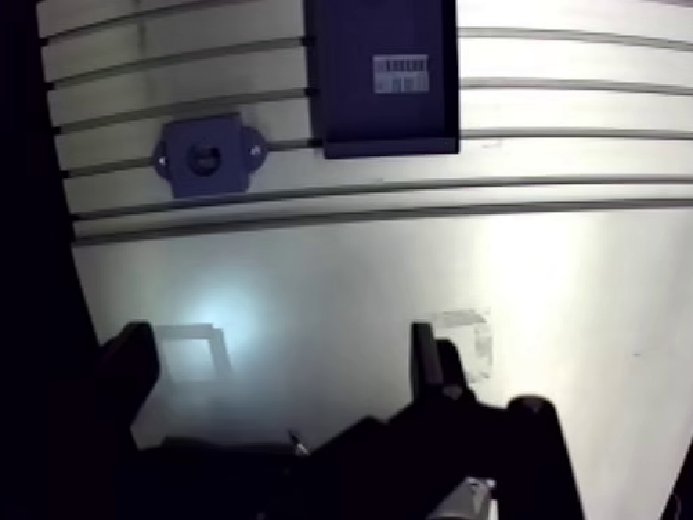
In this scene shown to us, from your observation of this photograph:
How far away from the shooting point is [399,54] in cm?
46.5

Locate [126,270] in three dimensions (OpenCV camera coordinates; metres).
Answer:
(-0.243, 0.010, 0.549)

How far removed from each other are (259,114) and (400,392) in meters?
0.344

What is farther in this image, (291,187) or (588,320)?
(588,320)

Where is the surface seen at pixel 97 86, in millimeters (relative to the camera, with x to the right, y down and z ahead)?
(-259, -180, 485)

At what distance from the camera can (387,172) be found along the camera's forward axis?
0.515 metres

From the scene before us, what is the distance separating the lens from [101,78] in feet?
1.585

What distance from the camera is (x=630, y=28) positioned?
17.45 inches

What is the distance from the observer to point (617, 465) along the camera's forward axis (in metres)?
0.647

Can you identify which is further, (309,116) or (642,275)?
(642,275)

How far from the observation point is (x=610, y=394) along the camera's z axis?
59.7 cm

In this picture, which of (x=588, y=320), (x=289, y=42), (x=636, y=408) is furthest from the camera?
(x=636, y=408)

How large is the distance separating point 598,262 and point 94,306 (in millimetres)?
569

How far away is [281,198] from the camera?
53.0 centimetres

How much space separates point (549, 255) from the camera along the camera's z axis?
0.530 m

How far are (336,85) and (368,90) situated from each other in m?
0.030

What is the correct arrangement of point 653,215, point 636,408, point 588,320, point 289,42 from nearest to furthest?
point 289,42 → point 653,215 → point 588,320 → point 636,408

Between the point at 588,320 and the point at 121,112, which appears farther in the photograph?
the point at 588,320

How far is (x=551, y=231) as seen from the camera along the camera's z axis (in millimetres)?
520

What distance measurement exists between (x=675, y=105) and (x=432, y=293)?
0.340 metres

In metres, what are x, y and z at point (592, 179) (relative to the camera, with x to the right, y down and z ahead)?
(0.258, -0.087, 0.512)

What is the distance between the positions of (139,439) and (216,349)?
0.665 feet

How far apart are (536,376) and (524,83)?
33.4cm
